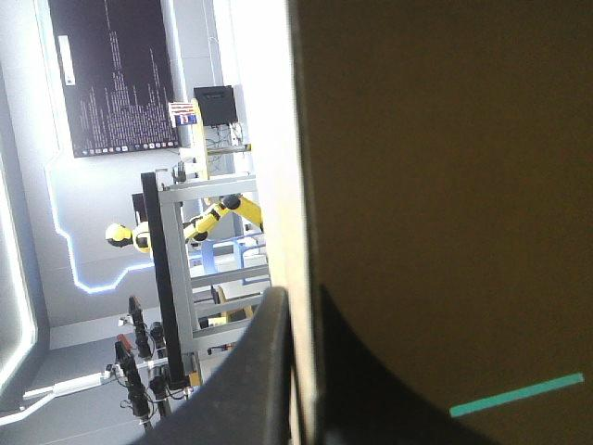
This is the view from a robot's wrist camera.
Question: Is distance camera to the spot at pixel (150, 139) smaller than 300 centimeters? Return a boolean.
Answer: False

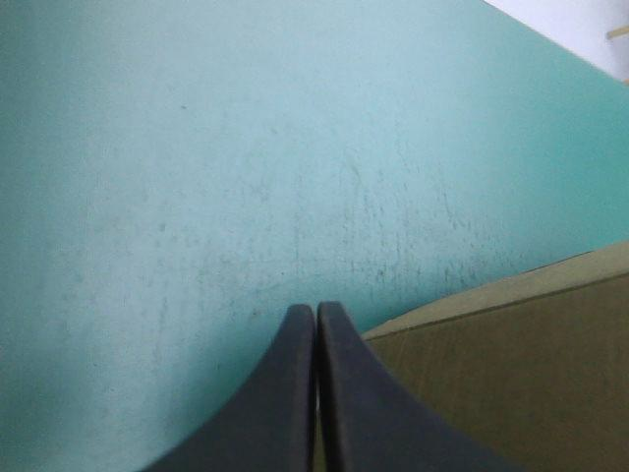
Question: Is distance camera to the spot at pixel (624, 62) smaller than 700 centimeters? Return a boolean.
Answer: True

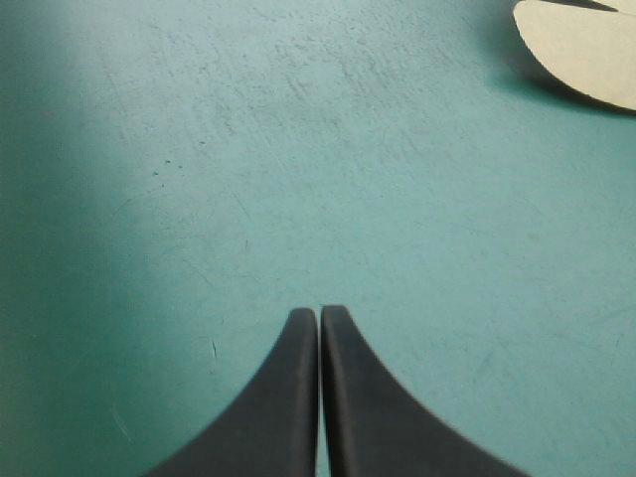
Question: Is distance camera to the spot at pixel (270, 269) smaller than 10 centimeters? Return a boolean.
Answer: False

